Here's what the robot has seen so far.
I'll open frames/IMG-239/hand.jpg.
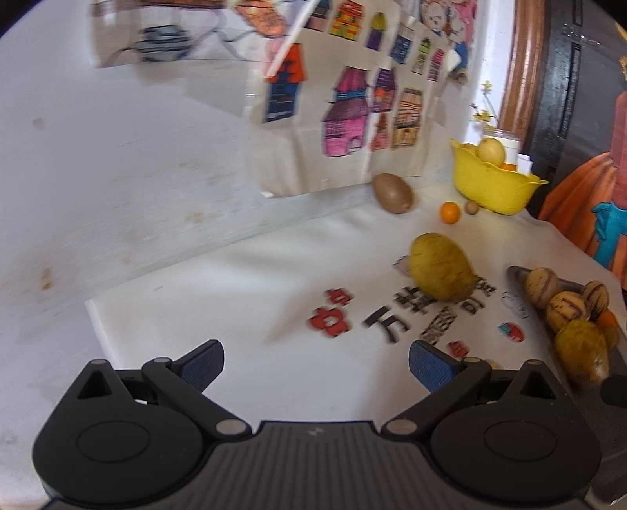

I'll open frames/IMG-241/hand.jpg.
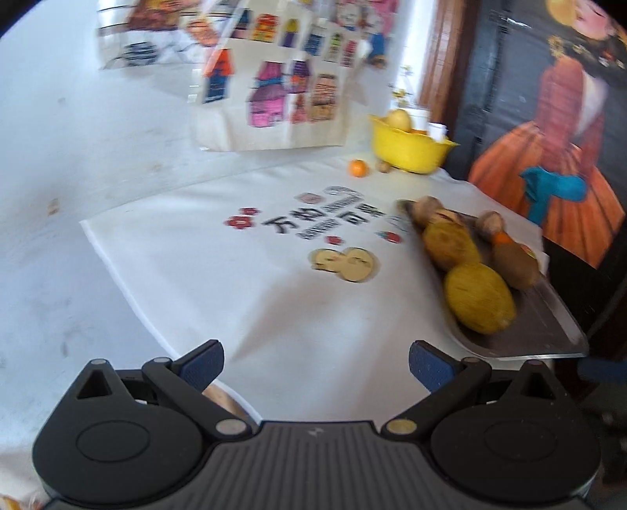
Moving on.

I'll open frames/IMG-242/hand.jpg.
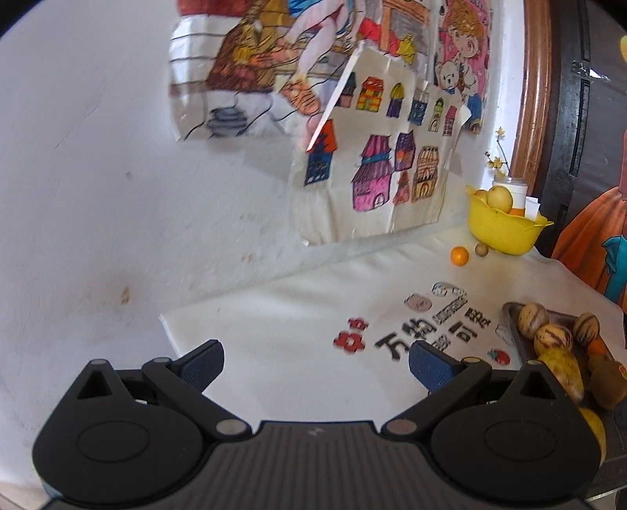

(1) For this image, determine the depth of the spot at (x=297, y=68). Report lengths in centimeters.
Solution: 25.2 cm
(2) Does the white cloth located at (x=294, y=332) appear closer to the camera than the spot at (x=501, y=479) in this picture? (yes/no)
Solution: No
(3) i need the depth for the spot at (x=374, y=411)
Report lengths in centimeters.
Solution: 21.9 cm
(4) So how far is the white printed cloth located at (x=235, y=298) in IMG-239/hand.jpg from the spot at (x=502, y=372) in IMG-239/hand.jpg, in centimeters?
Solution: 19.2 cm
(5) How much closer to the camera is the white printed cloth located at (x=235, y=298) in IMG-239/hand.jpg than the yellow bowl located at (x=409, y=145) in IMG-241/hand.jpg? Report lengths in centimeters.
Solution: 33.4 cm
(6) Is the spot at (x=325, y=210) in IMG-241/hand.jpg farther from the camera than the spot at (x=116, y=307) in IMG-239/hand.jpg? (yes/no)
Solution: Yes
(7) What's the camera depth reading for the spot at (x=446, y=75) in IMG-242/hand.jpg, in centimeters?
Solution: 39.4 cm
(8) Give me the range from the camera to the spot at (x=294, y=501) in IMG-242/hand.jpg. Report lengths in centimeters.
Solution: 3.7 cm
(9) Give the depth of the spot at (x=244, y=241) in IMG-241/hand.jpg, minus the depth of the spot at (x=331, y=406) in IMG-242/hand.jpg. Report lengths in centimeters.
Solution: 6.7 cm
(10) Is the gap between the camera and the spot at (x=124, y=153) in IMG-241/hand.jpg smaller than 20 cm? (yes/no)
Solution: No
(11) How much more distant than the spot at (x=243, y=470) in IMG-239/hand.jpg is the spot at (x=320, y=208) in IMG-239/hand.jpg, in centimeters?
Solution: 30.8 cm
